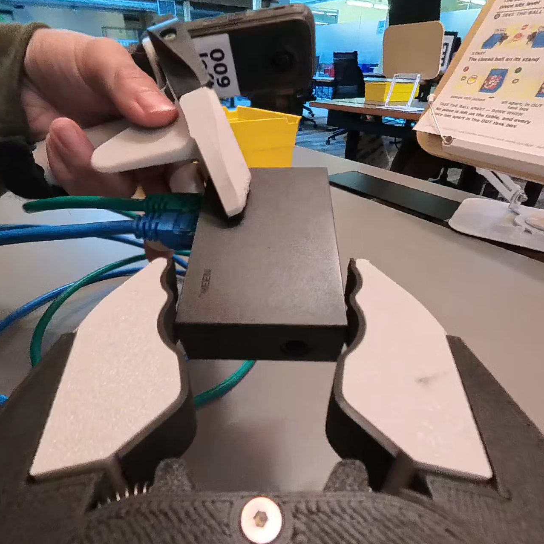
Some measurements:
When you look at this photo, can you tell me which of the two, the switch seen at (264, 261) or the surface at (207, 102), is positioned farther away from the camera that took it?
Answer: the surface at (207, 102)
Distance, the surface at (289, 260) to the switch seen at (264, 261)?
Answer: ~0.3in
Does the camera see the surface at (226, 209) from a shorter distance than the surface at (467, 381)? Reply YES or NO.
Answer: NO
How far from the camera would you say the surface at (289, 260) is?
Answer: ~4.7in
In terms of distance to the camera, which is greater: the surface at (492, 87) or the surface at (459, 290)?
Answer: the surface at (492, 87)
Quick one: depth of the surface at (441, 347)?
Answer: ~3.4in
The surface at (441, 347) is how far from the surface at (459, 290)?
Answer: ~11.1in
